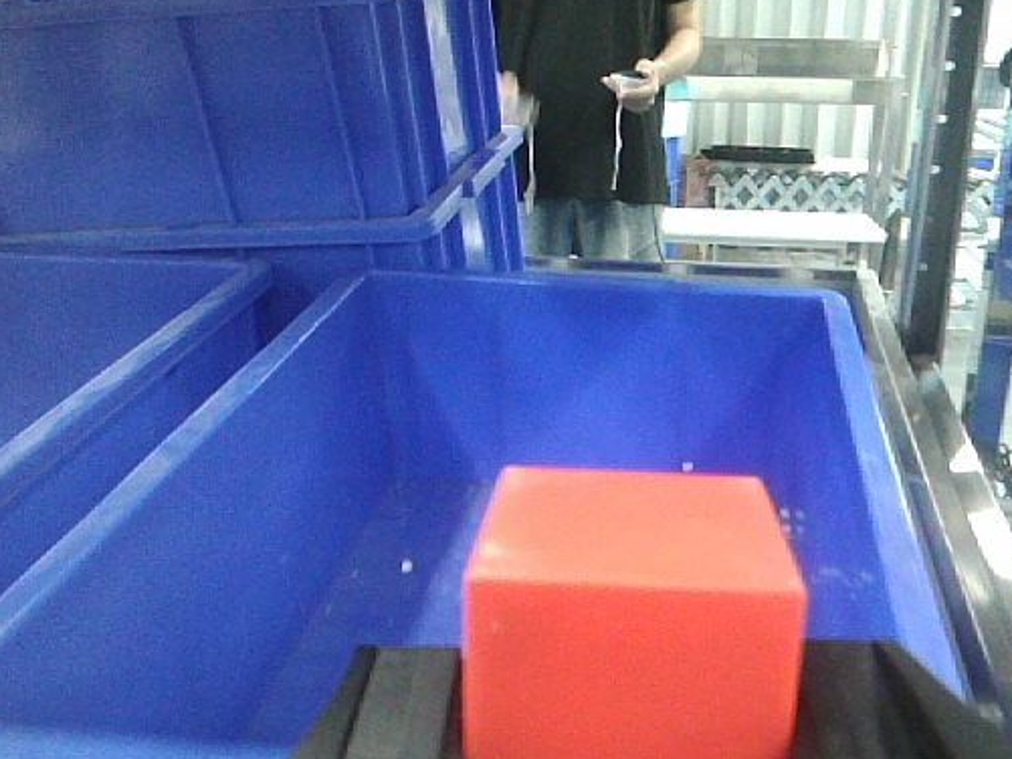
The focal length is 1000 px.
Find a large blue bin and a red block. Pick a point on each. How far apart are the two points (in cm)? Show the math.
Large blue bin: pixel (295, 529), depth ≈ 59.6 cm
Red block: pixel (637, 600), depth ≈ 9.9 cm
Offset across the image ≈ 20.0 cm
Depth offset = 59.6 - 9.9 = 49.7 cm
Distance = √(offset across the image² + depth offset²) = √(20.0² + 49.7²) = 53.6 cm
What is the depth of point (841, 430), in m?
0.559
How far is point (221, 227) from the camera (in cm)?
72.4
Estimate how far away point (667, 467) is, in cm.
75.6
